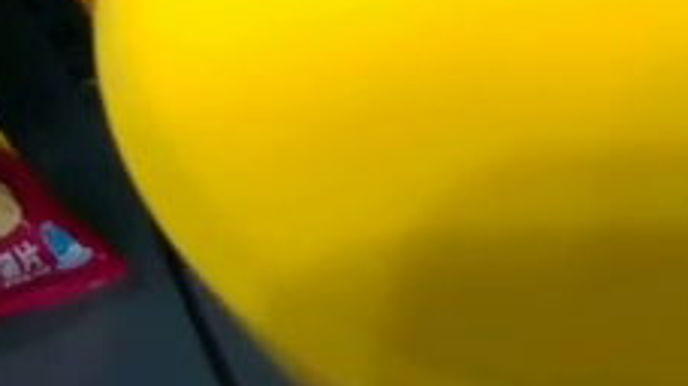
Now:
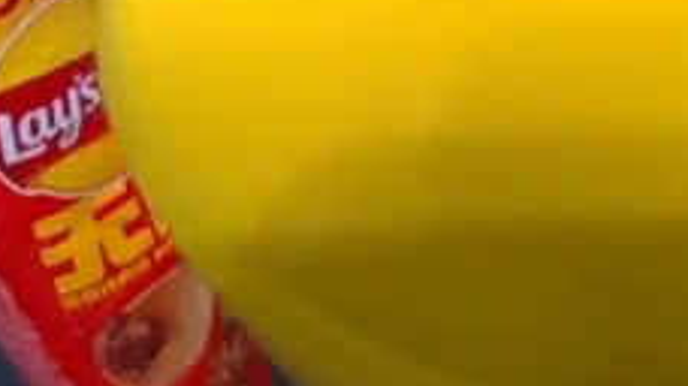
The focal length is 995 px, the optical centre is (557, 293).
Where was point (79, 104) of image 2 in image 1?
hidden
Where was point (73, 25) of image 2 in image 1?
out of view
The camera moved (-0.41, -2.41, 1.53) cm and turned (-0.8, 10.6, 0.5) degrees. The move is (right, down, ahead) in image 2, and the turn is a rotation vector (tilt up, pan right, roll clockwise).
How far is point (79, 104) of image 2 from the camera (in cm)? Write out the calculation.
Match in image 1: hidden, so can't triangulate
Depth by eye ≈ 19.7 cm
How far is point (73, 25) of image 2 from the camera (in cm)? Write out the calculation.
Match in image 1: out of view, so can't triangulate
Depth by eye ≈ 18.8 cm
